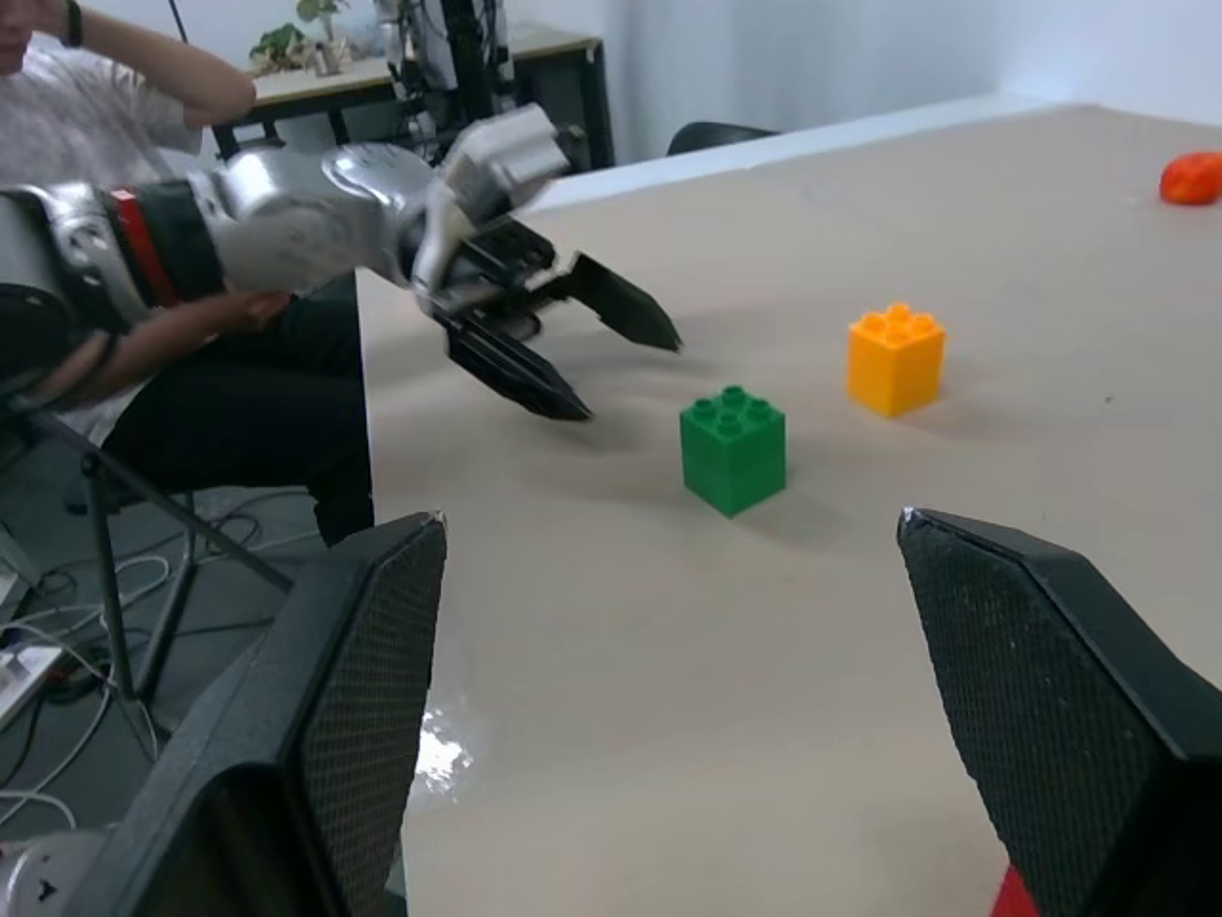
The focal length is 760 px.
Prompt: To keep the yellow cube at (898, 344) in the shot while discarding one half, right or left, which half goes?
Response: left

Prompt: Suppose the left side of the image were blacked out. Would the yellow cube at (898, 344) be hidden?
Response: no

